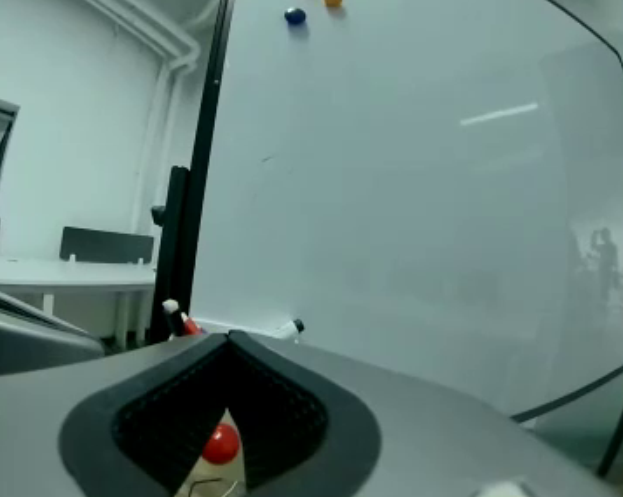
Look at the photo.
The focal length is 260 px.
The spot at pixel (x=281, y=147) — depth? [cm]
27.9
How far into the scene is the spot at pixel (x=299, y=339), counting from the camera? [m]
0.285
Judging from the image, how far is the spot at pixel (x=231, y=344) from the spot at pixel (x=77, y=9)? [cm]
274.0
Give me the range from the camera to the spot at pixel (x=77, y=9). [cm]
99.6
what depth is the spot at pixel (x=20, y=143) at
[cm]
98.5
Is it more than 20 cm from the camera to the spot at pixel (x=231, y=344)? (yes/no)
no
